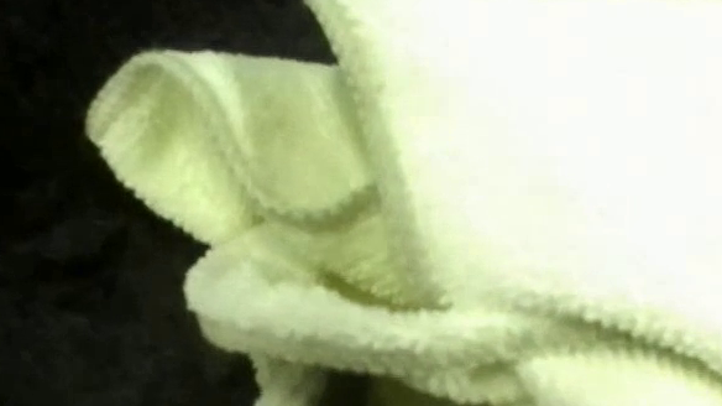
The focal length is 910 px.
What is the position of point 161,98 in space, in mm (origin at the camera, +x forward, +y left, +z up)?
(167, 35, 18)

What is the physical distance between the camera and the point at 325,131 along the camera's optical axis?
0.515ft

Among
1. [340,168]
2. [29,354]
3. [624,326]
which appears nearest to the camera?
[624,326]

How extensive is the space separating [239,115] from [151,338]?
62mm

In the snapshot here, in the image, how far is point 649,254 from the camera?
5.49 inches

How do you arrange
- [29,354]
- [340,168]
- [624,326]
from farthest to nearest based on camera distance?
[29,354] > [340,168] > [624,326]

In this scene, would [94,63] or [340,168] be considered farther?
[94,63]

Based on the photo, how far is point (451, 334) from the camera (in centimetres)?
13.2

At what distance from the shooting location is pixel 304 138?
0.157 m

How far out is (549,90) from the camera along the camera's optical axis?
5.96 inches

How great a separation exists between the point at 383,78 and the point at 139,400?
92 millimetres

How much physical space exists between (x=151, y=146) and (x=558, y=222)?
77 millimetres

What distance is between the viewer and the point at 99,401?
0.192 m

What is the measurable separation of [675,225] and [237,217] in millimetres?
75

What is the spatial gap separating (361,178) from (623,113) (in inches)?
1.84

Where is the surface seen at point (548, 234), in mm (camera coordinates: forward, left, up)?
(137, -29, -5)

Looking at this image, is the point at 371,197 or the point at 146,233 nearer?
the point at 371,197

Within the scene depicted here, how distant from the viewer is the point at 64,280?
0.639 ft

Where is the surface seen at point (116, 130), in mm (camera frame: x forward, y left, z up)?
(173, 44, 13)

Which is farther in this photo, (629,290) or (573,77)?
(573,77)

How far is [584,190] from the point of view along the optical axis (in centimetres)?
14.3

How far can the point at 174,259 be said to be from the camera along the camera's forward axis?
19.7 cm

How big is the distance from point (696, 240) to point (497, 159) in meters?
0.036
